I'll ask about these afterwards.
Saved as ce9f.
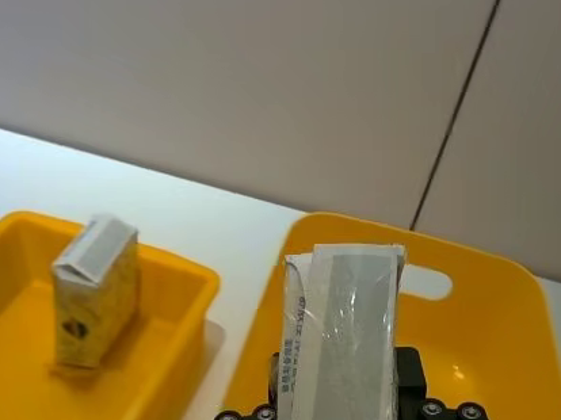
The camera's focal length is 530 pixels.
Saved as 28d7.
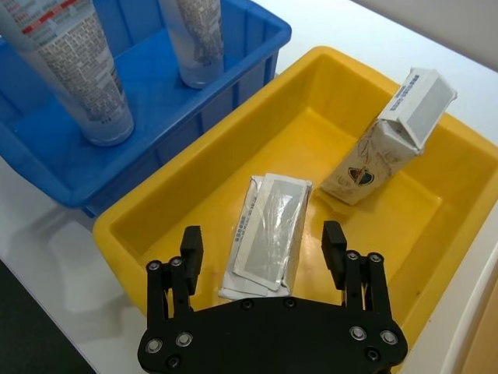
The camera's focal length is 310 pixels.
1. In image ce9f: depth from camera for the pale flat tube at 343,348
14.7 cm, roughly.
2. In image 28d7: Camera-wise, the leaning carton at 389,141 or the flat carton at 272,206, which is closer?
the flat carton
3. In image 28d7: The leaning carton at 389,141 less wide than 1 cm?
no
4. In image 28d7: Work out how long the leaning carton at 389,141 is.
It comes to about 11.3 cm.
